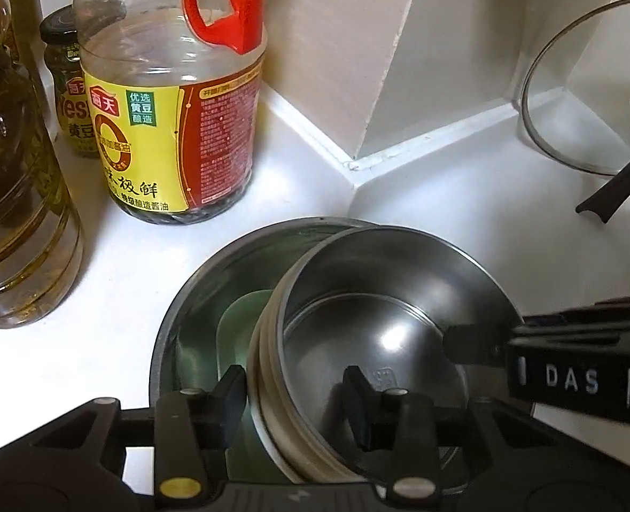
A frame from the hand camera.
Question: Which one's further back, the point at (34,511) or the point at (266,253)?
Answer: the point at (266,253)

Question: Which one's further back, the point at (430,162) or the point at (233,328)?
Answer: the point at (430,162)

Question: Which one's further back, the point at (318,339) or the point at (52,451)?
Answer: the point at (318,339)

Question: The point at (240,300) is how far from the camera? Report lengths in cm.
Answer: 22.7 cm

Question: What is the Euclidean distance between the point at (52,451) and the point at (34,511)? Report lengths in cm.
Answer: 1.8 cm

